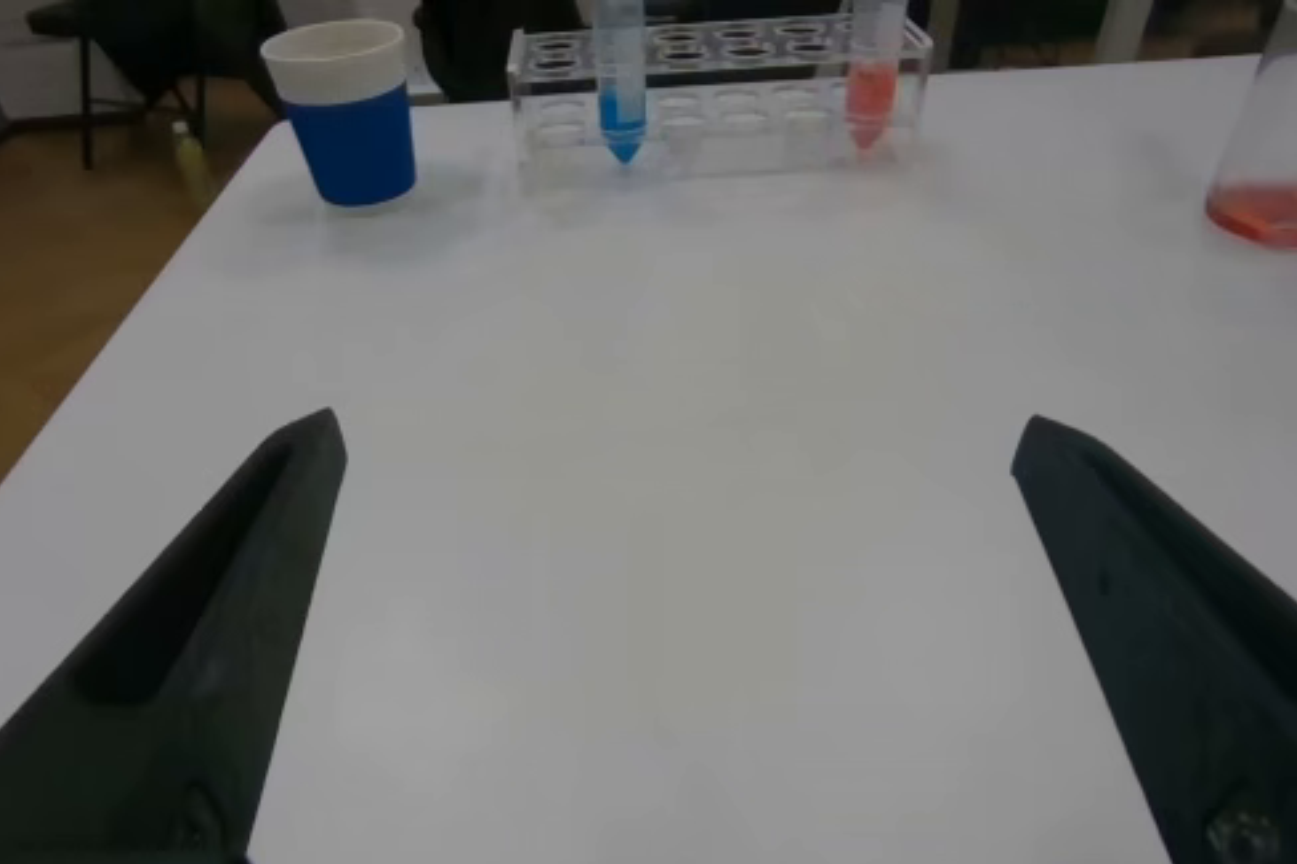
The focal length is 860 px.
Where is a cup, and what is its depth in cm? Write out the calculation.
Pixel: (336, 62)
Edges: (292, 119), (408, 108)
Apparent span = sqrt((408 - 292)**2 + (119 - 108)**2) = 117 px
Real span ~ 6.3 cm
Distance from the camera = focal length * real span / apparent span = 860 * 6.3 / 117 = 46.3 cm
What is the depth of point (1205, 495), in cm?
30.6
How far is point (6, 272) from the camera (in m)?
2.04
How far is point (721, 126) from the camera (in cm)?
51.9
